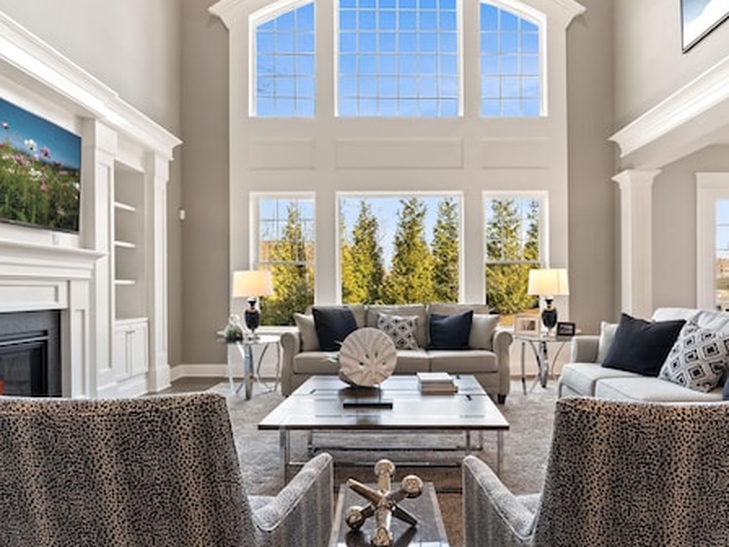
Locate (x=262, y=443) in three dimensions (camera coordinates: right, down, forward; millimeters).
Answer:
(-637, 1070, 4373)

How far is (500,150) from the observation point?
748 cm

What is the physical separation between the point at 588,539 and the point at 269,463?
9.68 feet

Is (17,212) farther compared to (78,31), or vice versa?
(78,31)

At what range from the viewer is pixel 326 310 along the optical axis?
6047mm

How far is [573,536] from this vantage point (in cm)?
116

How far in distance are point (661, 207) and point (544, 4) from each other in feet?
8.65

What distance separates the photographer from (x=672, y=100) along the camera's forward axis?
569cm

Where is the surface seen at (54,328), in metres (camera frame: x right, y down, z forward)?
(-2.20, 0.39, 5.01)

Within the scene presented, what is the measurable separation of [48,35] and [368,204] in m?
3.68

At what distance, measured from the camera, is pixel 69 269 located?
16.5 ft

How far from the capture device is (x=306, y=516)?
1.80m

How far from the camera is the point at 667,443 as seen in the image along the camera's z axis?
1083 millimetres

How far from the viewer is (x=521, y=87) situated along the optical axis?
761 centimetres

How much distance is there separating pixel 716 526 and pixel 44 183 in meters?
4.63

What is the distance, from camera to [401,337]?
6009 mm

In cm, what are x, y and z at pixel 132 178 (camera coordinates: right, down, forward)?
(-225, -93, 684)

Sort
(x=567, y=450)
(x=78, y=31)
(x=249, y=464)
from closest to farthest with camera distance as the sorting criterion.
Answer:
(x=567, y=450), (x=249, y=464), (x=78, y=31)

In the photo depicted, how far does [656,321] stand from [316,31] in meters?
4.88

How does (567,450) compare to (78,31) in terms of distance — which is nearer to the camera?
(567,450)

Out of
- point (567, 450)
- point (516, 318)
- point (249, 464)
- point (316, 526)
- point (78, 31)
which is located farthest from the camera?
point (516, 318)

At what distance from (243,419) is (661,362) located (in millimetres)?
2967
